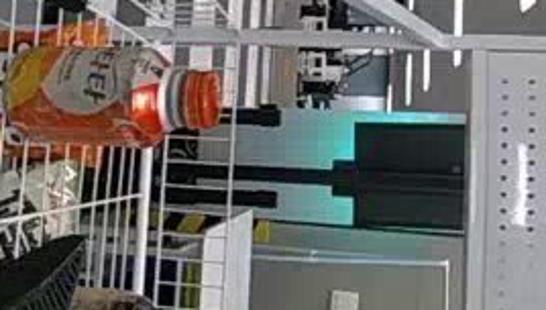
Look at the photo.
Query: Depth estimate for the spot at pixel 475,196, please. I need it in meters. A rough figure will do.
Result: 0.44 meters
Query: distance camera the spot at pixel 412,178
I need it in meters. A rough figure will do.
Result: 1.34 meters
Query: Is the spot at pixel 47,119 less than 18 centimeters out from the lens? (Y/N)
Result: N
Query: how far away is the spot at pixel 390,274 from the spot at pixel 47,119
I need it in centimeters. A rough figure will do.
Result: 197 centimeters
